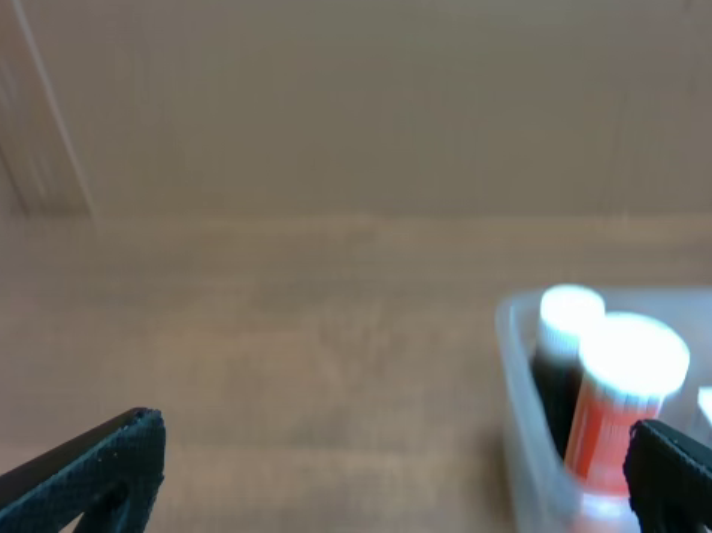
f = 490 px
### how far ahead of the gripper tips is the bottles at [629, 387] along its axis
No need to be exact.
approximately 5 centimeters

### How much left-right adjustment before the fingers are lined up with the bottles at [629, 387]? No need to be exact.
7 centimeters right

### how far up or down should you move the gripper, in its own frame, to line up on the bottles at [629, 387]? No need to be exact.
3 centimeters down

